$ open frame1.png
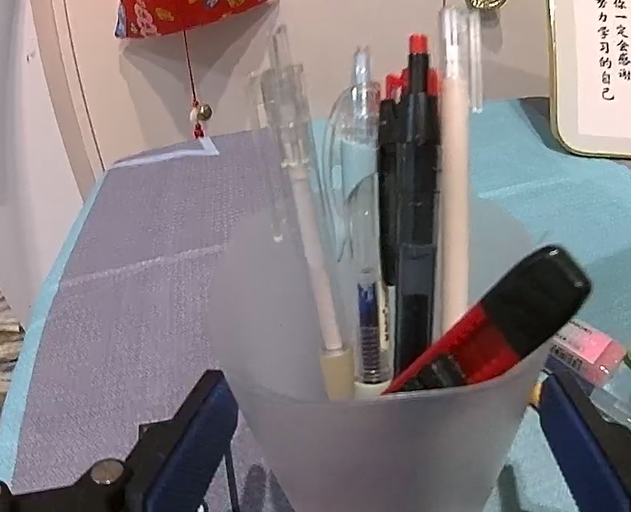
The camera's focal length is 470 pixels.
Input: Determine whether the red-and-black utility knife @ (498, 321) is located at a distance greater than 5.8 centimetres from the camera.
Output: Yes
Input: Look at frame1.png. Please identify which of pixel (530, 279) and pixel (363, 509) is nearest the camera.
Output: Pixel (530, 279)
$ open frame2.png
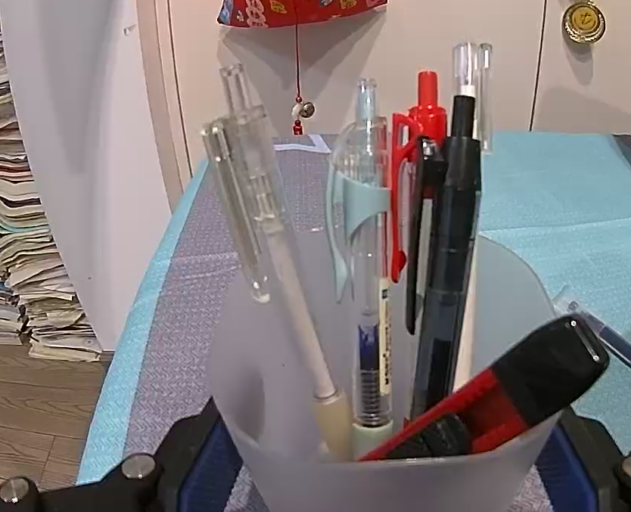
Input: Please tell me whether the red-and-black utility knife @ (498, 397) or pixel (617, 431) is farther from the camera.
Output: Pixel (617, 431)
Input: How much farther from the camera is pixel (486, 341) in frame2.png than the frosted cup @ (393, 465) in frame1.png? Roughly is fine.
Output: 3 centimetres
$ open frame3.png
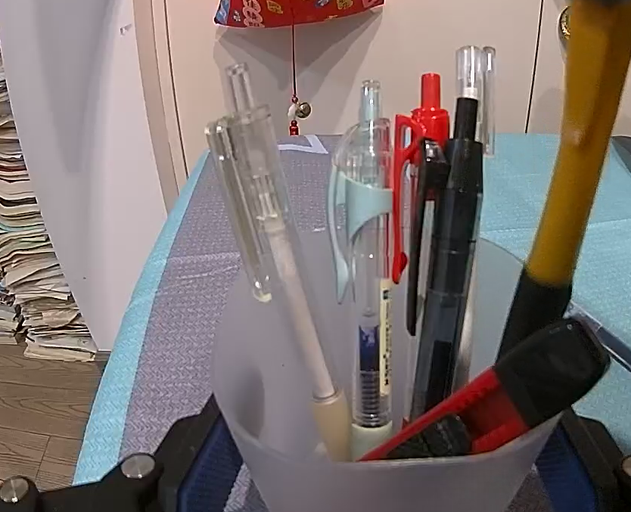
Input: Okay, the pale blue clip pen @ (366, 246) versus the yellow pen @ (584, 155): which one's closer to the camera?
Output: The yellow pen
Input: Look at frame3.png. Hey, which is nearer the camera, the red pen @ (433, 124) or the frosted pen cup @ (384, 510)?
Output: The frosted pen cup
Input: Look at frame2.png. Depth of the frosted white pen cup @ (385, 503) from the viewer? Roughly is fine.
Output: 8 centimetres
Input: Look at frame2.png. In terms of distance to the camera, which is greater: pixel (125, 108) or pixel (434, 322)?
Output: Pixel (125, 108)
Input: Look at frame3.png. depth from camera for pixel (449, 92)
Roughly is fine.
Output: 61 centimetres
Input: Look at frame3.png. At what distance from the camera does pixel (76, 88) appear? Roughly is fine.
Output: 54 centimetres
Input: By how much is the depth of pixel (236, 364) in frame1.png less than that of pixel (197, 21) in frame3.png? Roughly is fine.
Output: 46 centimetres
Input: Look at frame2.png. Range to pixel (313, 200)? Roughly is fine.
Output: 33 centimetres
